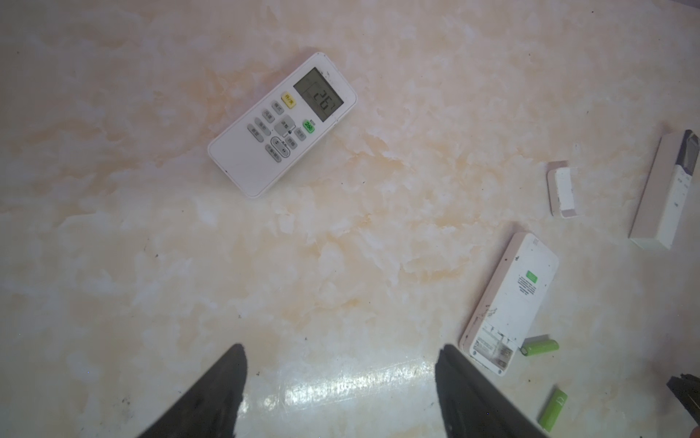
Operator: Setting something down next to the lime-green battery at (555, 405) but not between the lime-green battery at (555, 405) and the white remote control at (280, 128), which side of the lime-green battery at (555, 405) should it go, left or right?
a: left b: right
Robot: b
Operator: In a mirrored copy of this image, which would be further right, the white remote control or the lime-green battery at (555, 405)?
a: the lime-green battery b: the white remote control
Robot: b
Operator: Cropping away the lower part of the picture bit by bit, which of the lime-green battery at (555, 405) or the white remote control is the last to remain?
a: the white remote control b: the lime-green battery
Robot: a
